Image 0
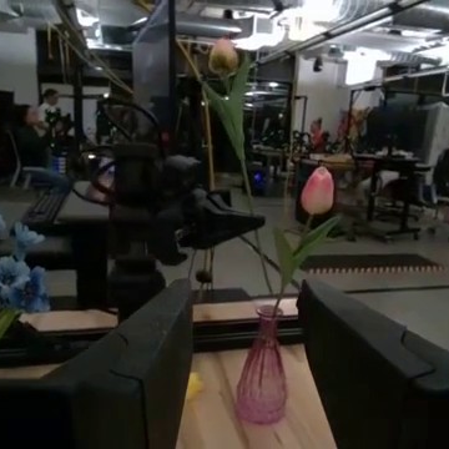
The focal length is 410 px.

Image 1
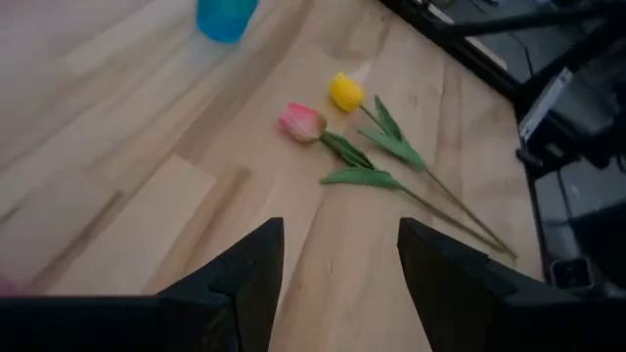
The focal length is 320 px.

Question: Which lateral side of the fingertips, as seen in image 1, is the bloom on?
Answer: left

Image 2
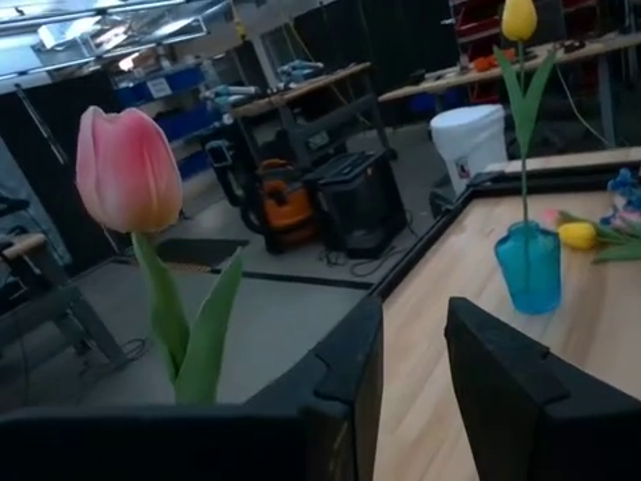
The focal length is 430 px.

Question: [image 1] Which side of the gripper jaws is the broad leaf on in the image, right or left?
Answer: right

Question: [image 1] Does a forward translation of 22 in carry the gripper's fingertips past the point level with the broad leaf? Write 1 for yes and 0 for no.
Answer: 1

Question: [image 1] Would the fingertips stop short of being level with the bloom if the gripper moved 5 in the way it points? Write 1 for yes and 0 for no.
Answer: 1

